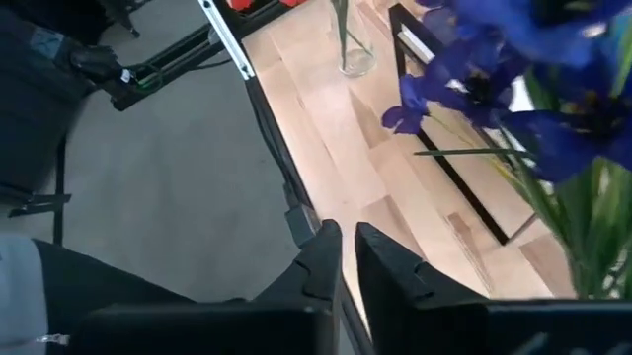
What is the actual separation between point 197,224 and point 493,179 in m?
1.372

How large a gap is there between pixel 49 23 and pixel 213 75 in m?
1.286

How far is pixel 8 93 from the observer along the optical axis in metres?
1.762

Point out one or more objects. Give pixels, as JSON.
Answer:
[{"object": "red flowers", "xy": [240, 3]}]

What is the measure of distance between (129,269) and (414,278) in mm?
1745

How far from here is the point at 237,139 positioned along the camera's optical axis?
162.0cm

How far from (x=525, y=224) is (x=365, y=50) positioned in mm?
343

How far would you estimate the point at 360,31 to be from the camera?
53.8cm

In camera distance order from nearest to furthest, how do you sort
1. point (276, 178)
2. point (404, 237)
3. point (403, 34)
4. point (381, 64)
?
point (403, 34), point (404, 237), point (381, 64), point (276, 178)

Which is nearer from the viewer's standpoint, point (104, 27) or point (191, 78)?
point (191, 78)

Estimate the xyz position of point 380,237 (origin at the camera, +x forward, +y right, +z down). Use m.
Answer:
(0.091, 0.017, 0.017)

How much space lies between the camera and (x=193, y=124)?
1764mm

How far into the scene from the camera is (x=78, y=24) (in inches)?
91.09

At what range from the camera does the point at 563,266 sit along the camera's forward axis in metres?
0.316

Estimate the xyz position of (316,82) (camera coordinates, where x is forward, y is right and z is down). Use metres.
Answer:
(0.515, -0.009, -0.153)

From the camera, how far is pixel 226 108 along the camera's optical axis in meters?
1.740

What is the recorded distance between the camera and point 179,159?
1.684 meters
